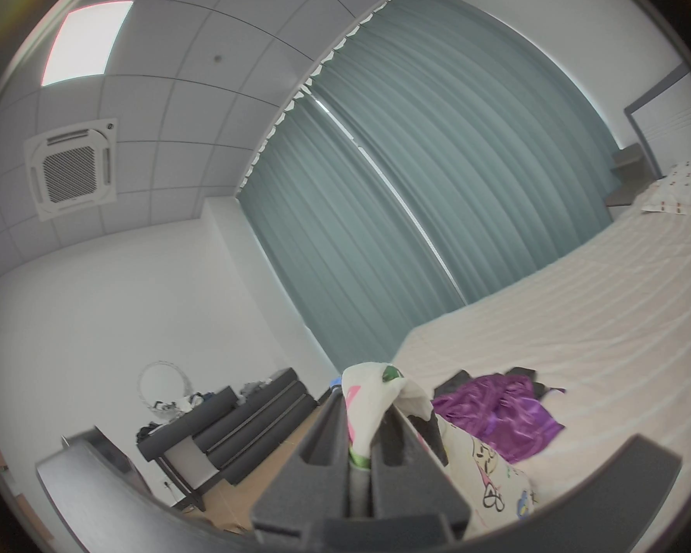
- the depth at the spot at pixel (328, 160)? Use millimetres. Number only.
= 1656
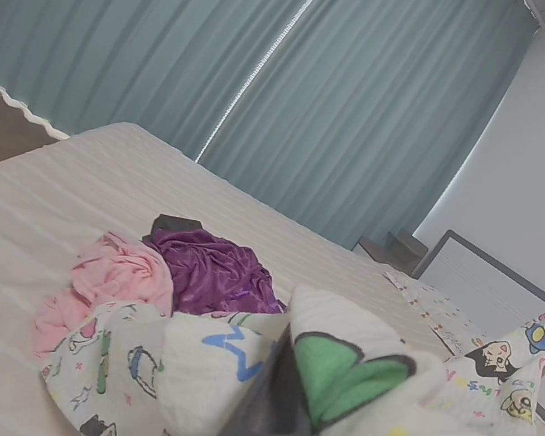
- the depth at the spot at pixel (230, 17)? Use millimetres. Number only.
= 1333
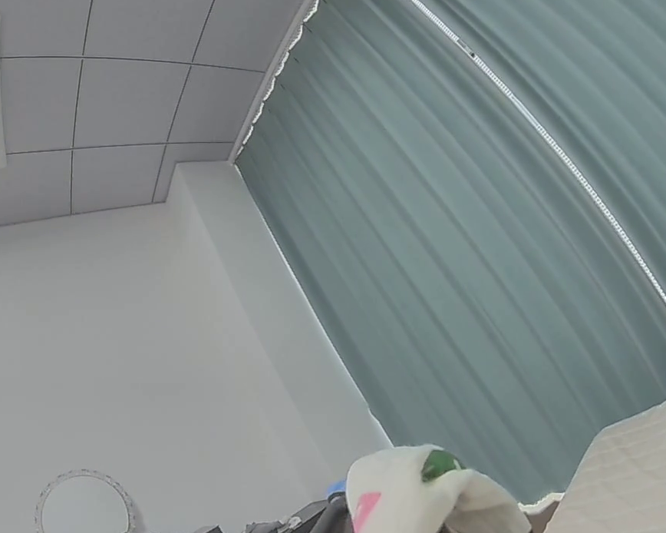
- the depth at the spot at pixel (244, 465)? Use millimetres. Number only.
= 2118
